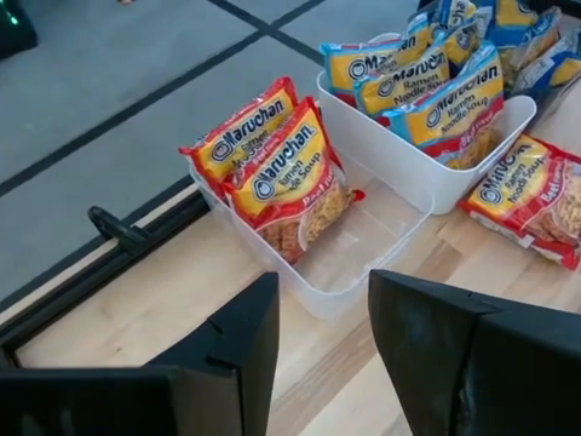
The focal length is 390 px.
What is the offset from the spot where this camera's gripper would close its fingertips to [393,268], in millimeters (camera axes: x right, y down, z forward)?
(92, 29, 276)

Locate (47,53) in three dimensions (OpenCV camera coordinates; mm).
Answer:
(-1270, -857, 2025)

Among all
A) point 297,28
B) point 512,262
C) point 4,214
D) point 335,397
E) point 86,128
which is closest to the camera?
point 335,397

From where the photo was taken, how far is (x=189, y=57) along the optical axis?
1.94 m

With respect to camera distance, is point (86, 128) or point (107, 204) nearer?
point (107, 204)

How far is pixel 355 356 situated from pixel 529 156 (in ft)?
0.92

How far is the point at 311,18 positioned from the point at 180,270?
2022 millimetres

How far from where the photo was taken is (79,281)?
374 mm

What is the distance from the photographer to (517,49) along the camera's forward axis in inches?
15.97

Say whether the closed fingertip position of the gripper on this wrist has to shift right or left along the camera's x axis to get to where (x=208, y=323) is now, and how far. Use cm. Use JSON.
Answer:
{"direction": "left", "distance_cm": 2.4}

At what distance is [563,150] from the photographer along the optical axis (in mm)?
419

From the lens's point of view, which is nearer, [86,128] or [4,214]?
[4,214]

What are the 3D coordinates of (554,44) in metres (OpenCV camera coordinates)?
(0.288, -0.189, 0.428)

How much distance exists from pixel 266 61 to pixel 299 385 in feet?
5.90

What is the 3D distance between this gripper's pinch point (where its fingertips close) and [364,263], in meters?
0.29

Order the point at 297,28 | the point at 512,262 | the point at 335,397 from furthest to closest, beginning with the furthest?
the point at 297,28
the point at 512,262
the point at 335,397

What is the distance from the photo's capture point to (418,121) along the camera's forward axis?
1.191 ft

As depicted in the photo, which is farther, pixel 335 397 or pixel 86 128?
pixel 86 128

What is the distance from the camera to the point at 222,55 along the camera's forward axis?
6.345 ft

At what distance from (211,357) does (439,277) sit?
1.164 feet

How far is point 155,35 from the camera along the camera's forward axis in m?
2.06

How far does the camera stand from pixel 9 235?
1.40 m

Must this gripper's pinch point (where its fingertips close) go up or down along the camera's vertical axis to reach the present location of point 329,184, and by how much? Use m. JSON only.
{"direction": "up", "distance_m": 0.051}

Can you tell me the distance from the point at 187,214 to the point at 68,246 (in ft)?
3.86

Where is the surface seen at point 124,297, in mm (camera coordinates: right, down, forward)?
(-162, 77, 378)

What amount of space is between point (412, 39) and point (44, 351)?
19.26 inches

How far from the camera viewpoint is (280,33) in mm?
2013
